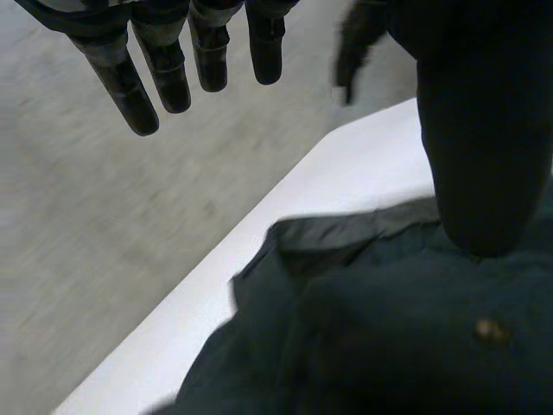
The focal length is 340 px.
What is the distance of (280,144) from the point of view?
3.043ft

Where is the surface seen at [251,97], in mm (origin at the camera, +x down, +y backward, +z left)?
(-295, -883, 69)

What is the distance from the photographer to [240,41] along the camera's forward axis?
87.9 centimetres

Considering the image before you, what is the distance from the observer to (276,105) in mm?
932

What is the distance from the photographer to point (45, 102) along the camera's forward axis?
1.963 feet

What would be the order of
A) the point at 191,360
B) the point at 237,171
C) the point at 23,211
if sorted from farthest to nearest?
1. the point at 237,171
2. the point at 23,211
3. the point at 191,360

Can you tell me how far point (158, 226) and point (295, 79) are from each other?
59.1 cm

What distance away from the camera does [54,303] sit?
56.8 cm

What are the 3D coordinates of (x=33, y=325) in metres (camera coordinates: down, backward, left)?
(0.188, -0.547, 0.397)

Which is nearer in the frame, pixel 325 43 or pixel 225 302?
pixel 225 302

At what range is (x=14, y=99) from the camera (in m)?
0.571

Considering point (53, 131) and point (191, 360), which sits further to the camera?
point (53, 131)

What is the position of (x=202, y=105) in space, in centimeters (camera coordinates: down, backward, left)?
(-24.5, -79.4, 17.5)

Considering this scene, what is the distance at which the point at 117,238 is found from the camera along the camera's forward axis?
64.4 centimetres

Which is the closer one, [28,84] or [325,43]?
[28,84]

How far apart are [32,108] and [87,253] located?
0.271 m

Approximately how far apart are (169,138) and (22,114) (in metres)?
0.259

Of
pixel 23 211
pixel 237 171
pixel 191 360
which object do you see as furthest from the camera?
pixel 237 171

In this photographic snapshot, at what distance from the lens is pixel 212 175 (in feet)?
2.582

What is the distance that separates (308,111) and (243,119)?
9.44 inches

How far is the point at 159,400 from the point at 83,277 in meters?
0.325

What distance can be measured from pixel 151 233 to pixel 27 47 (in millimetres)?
392

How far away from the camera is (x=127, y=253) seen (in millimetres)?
652
